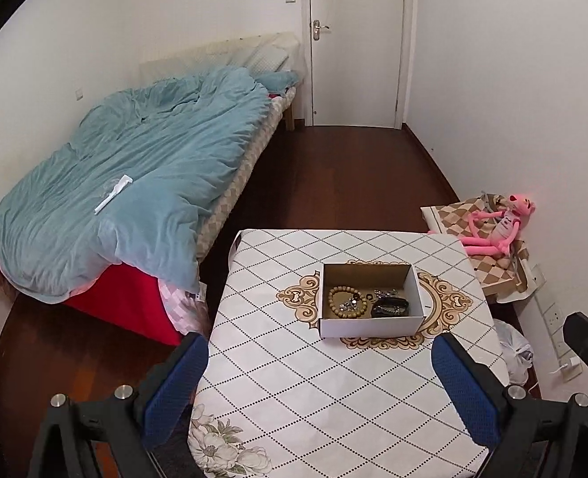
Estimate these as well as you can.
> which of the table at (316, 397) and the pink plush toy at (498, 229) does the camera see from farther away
The pink plush toy is the farther one.
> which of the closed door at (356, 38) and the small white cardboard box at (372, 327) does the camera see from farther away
The closed door is the farther one.
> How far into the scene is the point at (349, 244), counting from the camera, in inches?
25.0 in from the camera.
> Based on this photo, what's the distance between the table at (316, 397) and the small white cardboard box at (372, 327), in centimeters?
approx 15.0 cm
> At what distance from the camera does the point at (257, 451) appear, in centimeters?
I'd estimate 31.9 cm.
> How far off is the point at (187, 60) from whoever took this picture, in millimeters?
Depth: 1896 mm.
